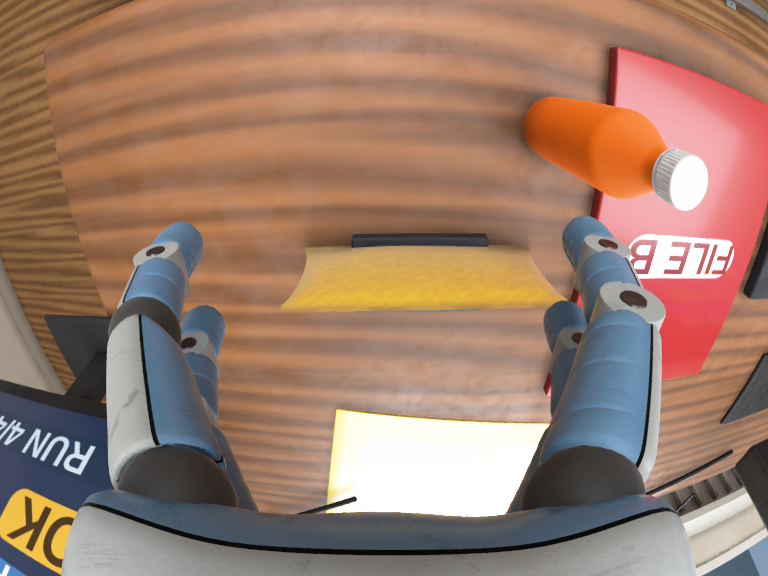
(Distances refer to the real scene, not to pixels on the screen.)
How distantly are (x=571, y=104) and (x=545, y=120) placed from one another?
0.096 feet

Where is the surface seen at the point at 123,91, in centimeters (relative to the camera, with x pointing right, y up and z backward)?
(-27.7, 20.9, -29.1)

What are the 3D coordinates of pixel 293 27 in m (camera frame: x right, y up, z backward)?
(-0.082, 0.236, -0.275)

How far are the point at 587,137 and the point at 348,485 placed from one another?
0.659 m

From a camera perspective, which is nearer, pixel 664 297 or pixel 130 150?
pixel 130 150

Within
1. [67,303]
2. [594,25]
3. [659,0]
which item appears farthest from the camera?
[67,303]

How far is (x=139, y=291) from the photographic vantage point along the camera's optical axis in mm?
80

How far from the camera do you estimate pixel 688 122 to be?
28.5 cm

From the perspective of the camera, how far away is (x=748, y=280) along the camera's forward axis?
0.399 metres

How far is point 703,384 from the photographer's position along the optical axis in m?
0.524

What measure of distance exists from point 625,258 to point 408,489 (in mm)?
667

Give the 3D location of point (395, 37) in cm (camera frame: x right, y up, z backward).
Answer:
(1.0, 22.3, -28.2)

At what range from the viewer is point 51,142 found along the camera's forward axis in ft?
3.130

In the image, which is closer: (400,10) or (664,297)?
(400,10)

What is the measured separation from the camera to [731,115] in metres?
0.271

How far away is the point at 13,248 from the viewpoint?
1.173m

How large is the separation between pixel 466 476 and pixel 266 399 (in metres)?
0.384

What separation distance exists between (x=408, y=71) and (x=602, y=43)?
0.201 m

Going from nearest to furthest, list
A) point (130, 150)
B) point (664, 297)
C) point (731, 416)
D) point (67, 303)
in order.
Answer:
1. point (130, 150)
2. point (664, 297)
3. point (731, 416)
4. point (67, 303)

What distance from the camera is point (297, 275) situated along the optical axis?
0.406m

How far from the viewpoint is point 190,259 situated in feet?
0.373

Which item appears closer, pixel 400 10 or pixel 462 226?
pixel 400 10

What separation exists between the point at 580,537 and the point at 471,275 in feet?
0.936
